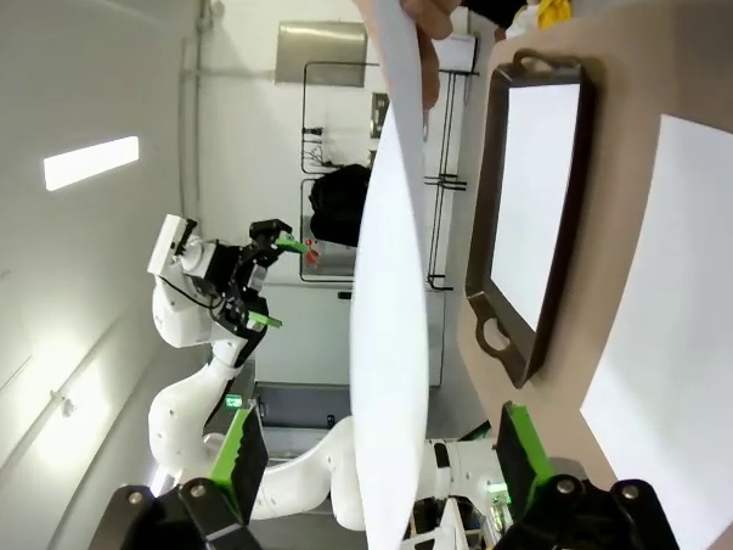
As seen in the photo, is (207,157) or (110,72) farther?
(207,157)

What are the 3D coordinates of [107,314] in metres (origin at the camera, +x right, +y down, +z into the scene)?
(-1.731, 0.256, 2.574)

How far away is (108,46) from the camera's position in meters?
2.222

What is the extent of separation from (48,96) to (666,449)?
8.603ft

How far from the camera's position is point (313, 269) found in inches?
173.96

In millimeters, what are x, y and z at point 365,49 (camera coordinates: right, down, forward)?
(-21, -2030, 3599)

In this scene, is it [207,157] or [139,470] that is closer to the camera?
[139,470]

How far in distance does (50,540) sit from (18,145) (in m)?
2.026

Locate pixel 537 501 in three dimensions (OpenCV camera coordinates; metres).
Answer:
(0.039, 0.051, 0.085)

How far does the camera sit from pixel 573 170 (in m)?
0.391

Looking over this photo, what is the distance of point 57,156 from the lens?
1.916 metres

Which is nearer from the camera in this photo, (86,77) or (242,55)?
(86,77)

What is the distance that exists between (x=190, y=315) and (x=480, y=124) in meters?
3.151

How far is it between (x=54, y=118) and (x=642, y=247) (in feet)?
8.404

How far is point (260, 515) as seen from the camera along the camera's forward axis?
0.806 metres

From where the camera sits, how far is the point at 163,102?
10.678 ft

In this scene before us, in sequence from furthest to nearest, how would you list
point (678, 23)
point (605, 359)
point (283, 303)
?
point (283, 303)
point (605, 359)
point (678, 23)

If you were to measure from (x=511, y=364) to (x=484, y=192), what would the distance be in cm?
27.7

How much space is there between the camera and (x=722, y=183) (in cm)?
21.6

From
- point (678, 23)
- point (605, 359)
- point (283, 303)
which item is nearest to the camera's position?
point (678, 23)

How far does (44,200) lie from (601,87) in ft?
7.973

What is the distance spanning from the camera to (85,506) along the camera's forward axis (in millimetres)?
2004

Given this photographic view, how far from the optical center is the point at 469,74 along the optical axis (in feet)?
11.302
